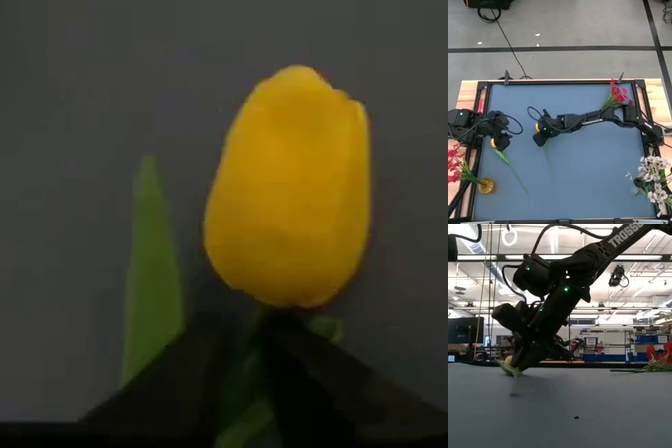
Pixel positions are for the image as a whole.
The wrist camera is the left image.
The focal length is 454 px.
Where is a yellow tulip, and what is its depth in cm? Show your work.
Position in the image: (290, 188)
Edge pixels: (220, 165), (371, 211)
Span in the image = √((371 - 220)² + (211 - 165)²) = 158 px
Real span ≈ 3.1 cm
Distance from the camera = focal length · real span / span in the image = 454 · 3.1 / 158 = 8.9 cm
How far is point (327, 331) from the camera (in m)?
0.102
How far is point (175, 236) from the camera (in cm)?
11.9
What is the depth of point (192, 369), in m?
0.074
